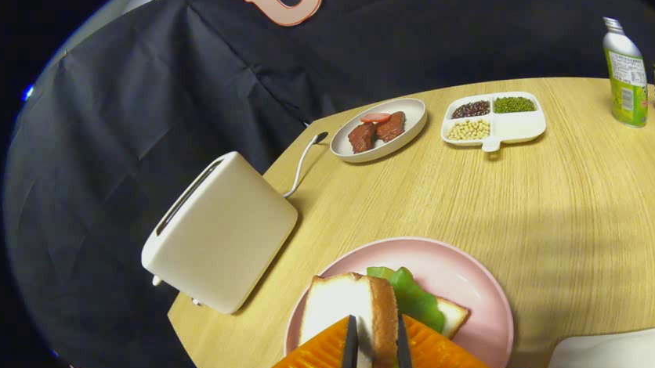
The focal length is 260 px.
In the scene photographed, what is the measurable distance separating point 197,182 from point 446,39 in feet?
2.110

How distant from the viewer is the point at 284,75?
1002 millimetres

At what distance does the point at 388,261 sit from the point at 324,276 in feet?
0.217

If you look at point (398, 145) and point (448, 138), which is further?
point (398, 145)

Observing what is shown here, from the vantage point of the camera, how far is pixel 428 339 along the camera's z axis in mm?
91

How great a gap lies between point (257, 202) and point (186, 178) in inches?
28.29

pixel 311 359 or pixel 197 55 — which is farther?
pixel 197 55

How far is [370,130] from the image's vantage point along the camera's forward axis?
46.2 centimetres

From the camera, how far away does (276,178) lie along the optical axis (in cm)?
63.2

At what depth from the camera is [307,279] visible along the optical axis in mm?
300

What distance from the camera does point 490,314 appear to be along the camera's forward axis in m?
0.138

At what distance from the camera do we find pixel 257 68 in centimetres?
99.4

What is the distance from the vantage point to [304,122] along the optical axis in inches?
44.49

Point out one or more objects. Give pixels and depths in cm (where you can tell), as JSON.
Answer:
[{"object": "round wooden tabletop", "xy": [572, 196], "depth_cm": 16.5}, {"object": "green-and-white bottle", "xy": [625, 75]}, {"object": "white toaster", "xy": [219, 231], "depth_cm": 30.6}, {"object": "pink plate", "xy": [478, 290], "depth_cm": 16.0}]

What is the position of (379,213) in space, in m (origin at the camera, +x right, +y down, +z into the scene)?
(0.066, 0.043, 0.322)

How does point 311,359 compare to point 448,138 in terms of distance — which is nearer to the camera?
point 311,359

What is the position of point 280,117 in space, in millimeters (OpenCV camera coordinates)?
(-213, -336, 1097)

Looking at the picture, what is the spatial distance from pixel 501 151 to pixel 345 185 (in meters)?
0.246
